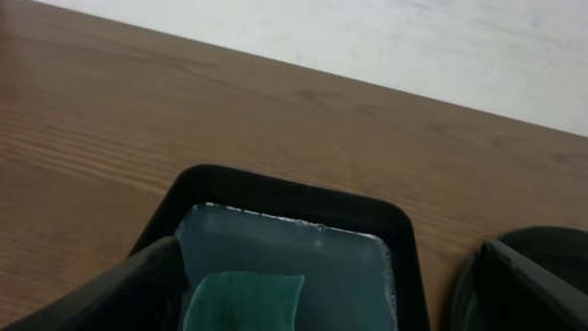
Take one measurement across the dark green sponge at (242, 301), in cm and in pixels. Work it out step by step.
Real span ≈ 6.3 cm
Edge pixels: (191, 301), (297, 301)
Apparent span = 297 - 191 = 106 px
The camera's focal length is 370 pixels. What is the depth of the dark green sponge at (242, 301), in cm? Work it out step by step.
Depth = focal length · real span / apparent span = 370 · 6.3 / 106 = 22.0 cm
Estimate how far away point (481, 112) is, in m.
0.624
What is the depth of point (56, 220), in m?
0.271
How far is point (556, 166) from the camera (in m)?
0.525
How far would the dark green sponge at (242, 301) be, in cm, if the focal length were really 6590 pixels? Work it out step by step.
Depth = focal length · real span / apparent span = 6590 · 6.3 / 106 = 391.7 cm
